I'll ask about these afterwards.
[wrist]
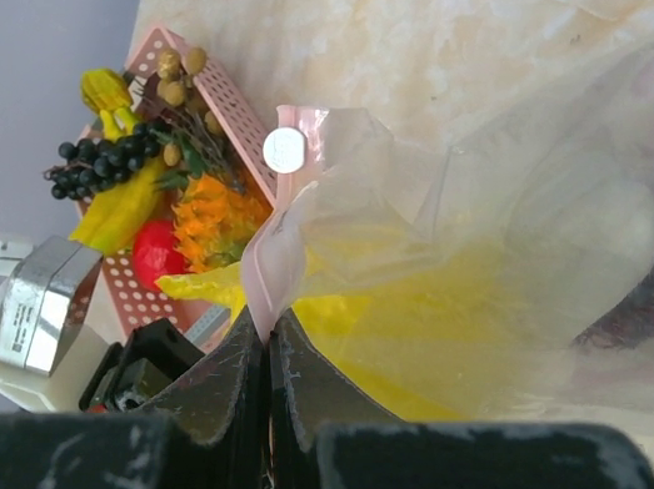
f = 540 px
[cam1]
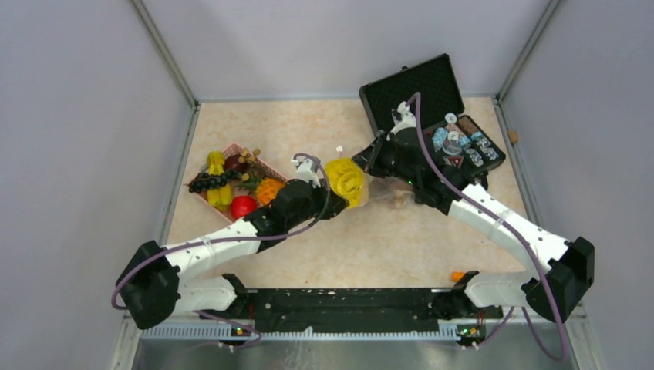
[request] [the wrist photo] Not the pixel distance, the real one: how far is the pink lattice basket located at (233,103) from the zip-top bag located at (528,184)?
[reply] The pink lattice basket located at (233,103) and the zip-top bag located at (528,184) are 0.28 m apart.
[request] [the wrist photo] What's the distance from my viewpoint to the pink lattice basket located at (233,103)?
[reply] The depth at the pink lattice basket located at (233,103) is 0.50 m.
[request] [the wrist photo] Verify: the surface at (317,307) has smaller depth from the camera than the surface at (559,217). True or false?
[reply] True.
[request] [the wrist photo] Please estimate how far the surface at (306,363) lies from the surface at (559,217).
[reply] The Euclidean distance from the surface at (306,363) to the surface at (559,217) measures 0.30 m.
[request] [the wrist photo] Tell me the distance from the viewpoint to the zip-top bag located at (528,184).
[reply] The estimated depth of the zip-top bag located at (528,184) from the camera is 0.37 m.
